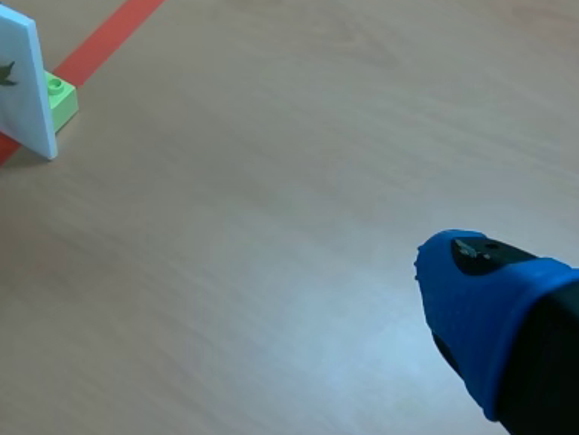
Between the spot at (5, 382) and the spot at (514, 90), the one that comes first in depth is the spot at (5, 382).
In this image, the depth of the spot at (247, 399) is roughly 27.9cm.
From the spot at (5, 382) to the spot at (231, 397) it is 10.8cm.
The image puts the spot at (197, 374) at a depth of 28.0cm.
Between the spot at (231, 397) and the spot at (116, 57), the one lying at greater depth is the spot at (116, 57).
